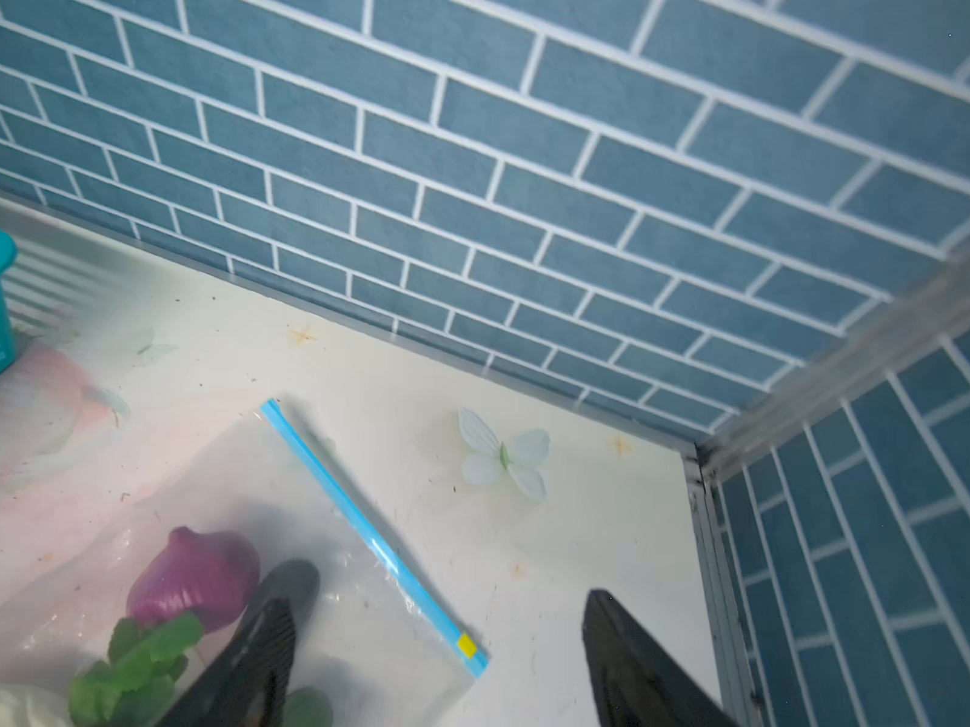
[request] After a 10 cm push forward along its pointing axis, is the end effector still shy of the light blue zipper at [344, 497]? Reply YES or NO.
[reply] YES.
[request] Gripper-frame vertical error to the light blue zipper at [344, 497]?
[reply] Shift 6.3 in down.
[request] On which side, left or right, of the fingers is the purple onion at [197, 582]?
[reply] From what I can see, left.
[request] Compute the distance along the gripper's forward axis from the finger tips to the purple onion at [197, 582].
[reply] Still 5.1 in.
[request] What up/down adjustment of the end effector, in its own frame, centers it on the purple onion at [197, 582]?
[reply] Move the gripper 5.9 in down.
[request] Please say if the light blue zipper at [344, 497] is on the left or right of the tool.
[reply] Left, judging by the image.
